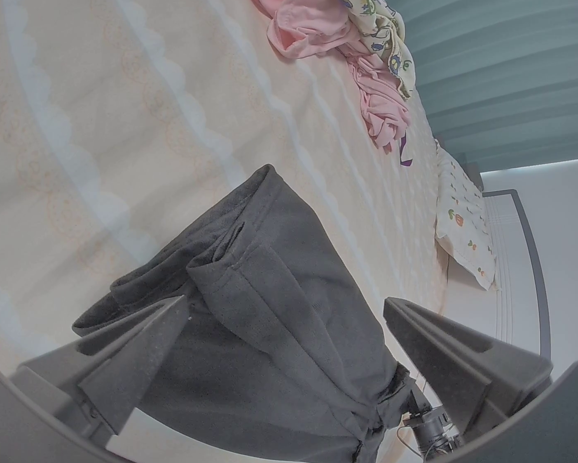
Relative to the camera, the spot at [110, 296] sits at a depth of 9 cm.
Of the two, the spot at [395, 42] and the spot at [269, 352], the farther is the spot at [395, 42].
The photo places the spot at [302, 322] at a depth of 16 cm.
A straight line from the spot at [343, 192] to the spot at [269, 352] would be 19 cm long.
Of the spot at [343, 192] and the spot at [189, 145], the camera is closer to the spot at [189, 145].
Seen from the camera, the spot at [209, 251] lies at a depth of 12 cm.
